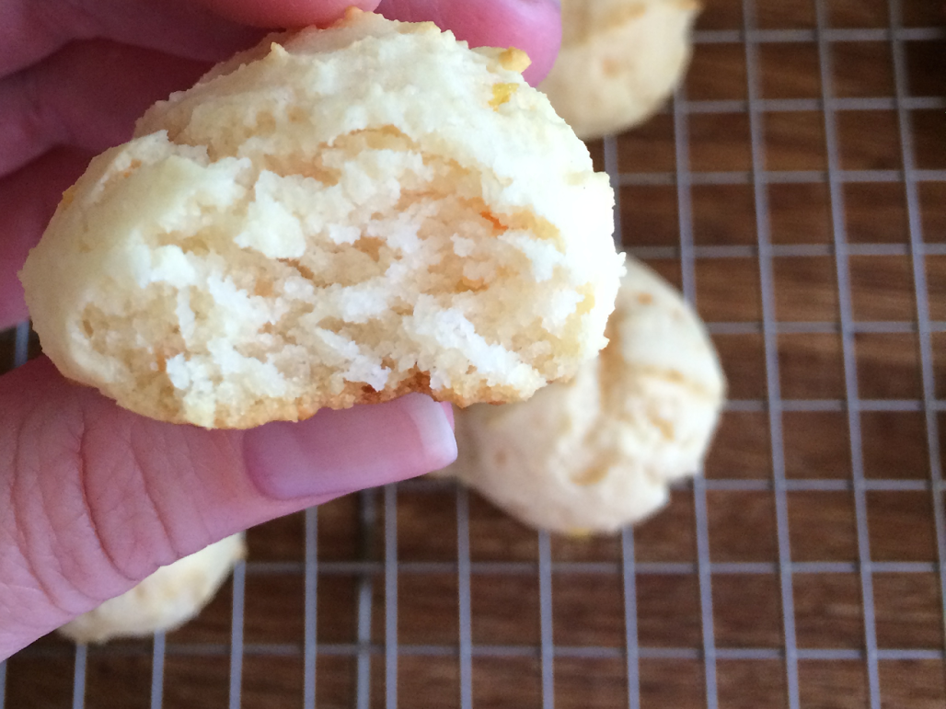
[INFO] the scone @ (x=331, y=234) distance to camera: 0.12 metres
